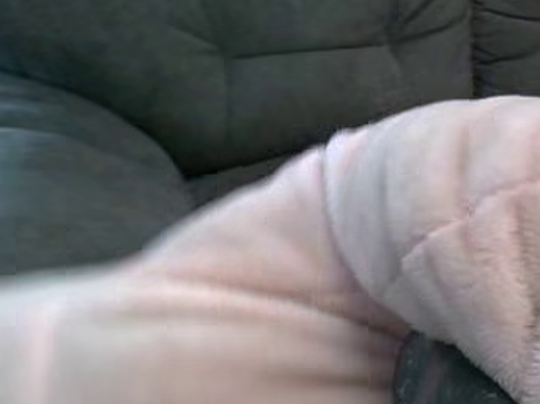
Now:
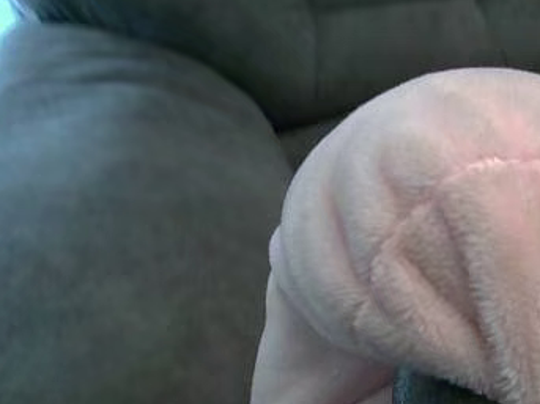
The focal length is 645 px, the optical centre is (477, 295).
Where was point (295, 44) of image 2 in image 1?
[204, 90]
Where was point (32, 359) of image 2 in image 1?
out of view
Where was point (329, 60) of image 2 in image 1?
[241, 106]
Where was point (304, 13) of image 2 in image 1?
[214, 59]
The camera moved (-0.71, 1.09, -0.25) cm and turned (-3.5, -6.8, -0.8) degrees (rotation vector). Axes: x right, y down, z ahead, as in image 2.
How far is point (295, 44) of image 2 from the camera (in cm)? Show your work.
In image 1: (204, 90)
Lens distortion: small
Corrected for the turn = (204, 90) rotated by (3.5, 6.8, 0.8) degrees = (289, 52)
Disparity in y = 52 - 44 = 8 px, too small to triangulate
Depth ≈ 79.0 cm
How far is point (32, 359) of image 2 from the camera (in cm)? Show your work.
In image 1: out of view, so can't triangulate
Depth ≈ 35.5 cm
